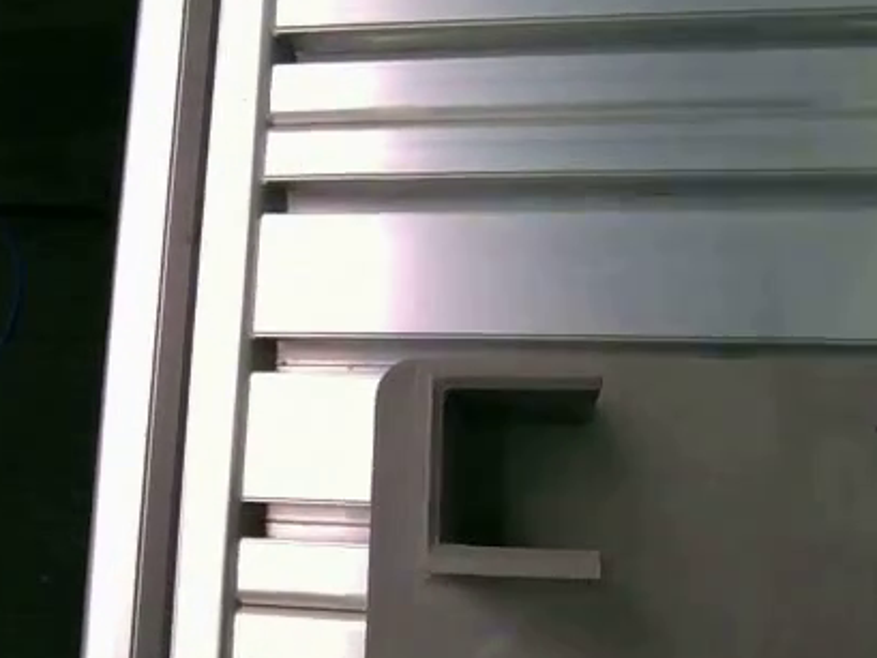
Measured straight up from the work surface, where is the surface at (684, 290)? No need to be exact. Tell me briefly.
It's 0.00 meters up.
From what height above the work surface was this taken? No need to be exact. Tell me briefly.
The camera is at 0.19 meters.
